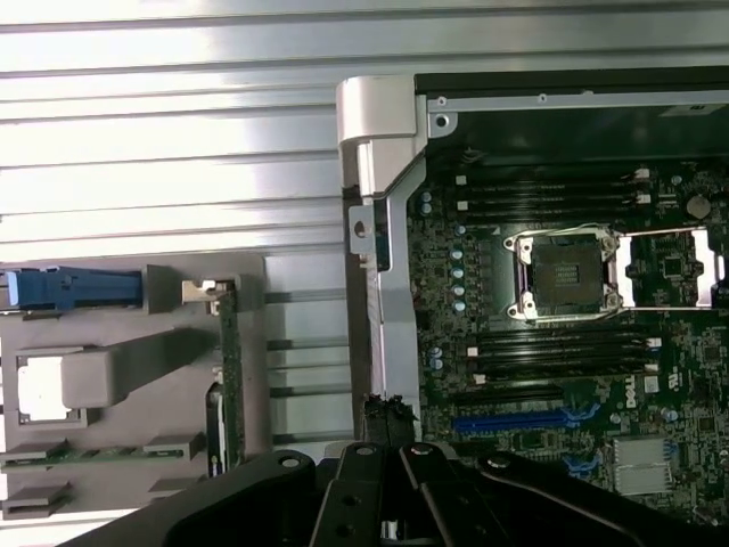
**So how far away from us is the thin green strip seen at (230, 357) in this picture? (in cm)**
31.4 cm

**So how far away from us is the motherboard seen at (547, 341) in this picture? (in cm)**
36.4 cm

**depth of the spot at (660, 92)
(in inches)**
8.6 in

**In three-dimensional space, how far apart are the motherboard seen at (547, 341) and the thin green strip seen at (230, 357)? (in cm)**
24.8 cm

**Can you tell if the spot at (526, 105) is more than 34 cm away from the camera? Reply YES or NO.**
NO

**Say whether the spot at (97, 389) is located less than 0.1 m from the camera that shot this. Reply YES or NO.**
NO

